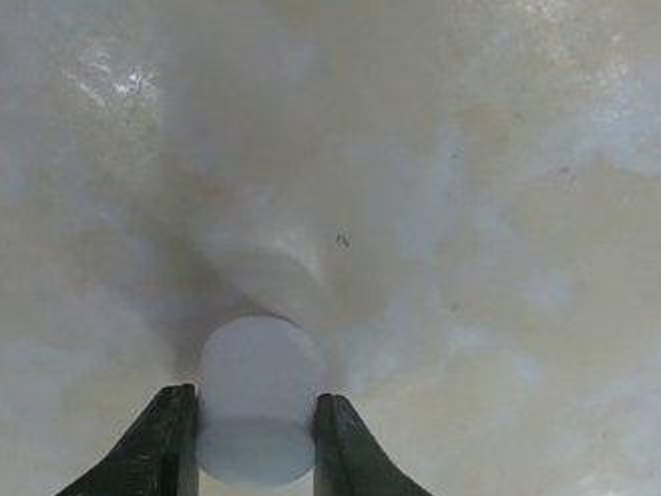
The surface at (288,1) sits 11.4 cm from the camera.
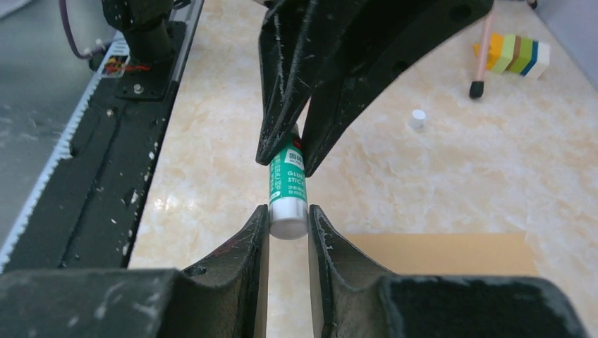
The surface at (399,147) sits 42.7 cm from the camera.
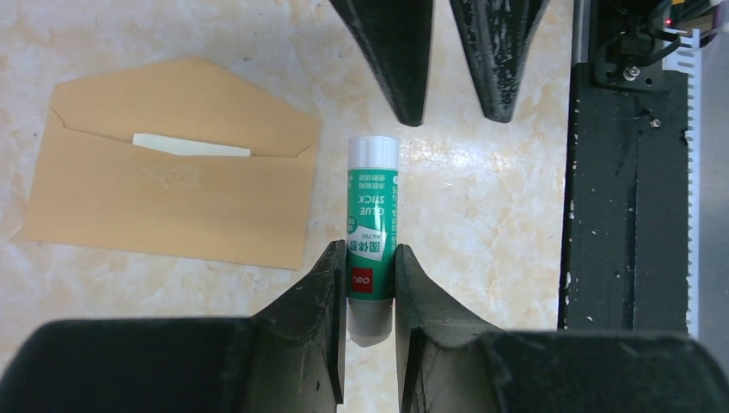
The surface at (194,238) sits 30.4 cm from the camera.
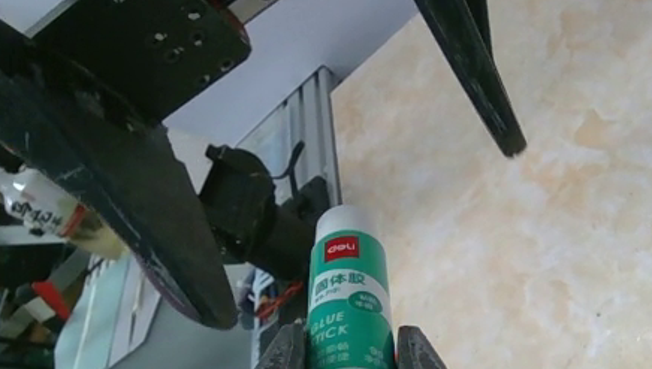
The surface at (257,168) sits 57.5 cm from the camera.
